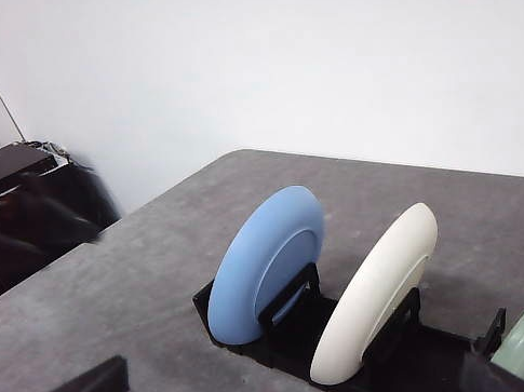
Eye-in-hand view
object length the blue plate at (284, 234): 0.180 meters
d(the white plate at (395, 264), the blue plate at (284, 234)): 0.142 meters
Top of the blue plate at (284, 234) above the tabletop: 0.183 meters
